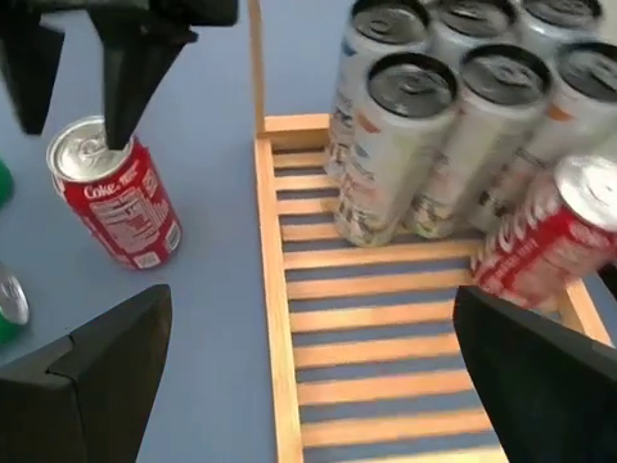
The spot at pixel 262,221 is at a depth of 35.6 cm.
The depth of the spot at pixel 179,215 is 37.2 cm.
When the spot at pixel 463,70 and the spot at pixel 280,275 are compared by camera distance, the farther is the spot at pixel 280,275.
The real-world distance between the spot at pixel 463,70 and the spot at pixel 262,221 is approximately 18.7 cm.
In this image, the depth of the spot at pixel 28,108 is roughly 23.5 cm.
